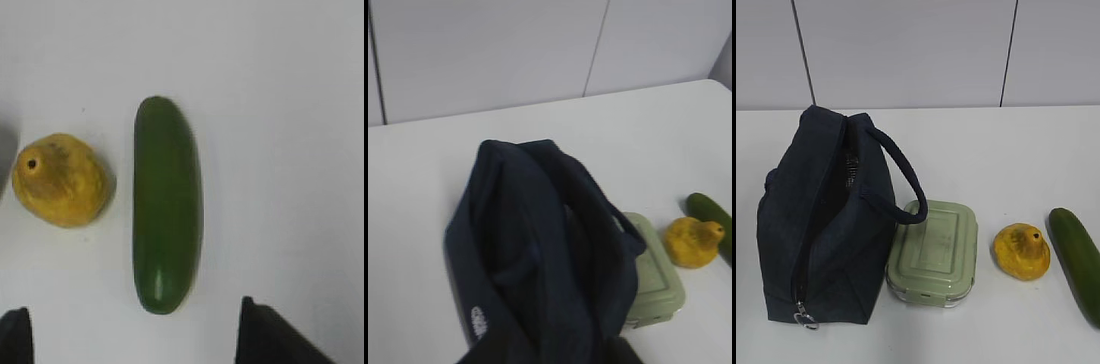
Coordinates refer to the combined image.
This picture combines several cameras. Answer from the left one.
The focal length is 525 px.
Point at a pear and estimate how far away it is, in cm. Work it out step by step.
Pixel: (62, 179)
Edges: (35, 216), (89, 144)
Size in the image = sqrt((89 - 35)**2 + (216 - 144)**2) = 90 px
Real size ~ 6.8 cm
Distance from the camera = focal length * real size / size in the image = 525 * 6.8 / 90 = 39.7 cm
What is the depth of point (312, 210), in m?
0.386
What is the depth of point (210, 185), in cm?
41.3
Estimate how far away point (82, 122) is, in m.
0.465
